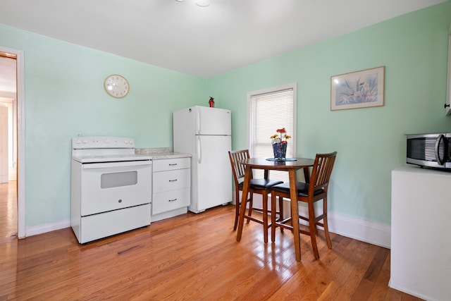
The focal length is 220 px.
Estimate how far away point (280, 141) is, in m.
2.547
